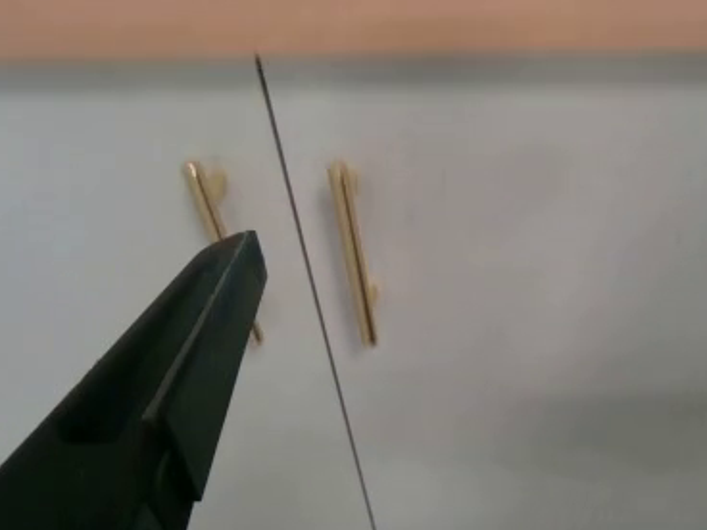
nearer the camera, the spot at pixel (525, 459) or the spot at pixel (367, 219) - The spot at pixel (367, 219).
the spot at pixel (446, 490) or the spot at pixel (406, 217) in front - The spot at pixel (406, 217).
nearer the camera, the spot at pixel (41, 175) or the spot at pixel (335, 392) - The spot at pixel (41, 175).
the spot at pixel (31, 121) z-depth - 34.6 centimeters.
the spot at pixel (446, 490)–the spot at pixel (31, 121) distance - 48.6 centimeters.
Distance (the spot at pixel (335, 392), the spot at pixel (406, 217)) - 19.9 centimeters.
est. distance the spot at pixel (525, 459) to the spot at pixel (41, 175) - 44.6 centimeters.
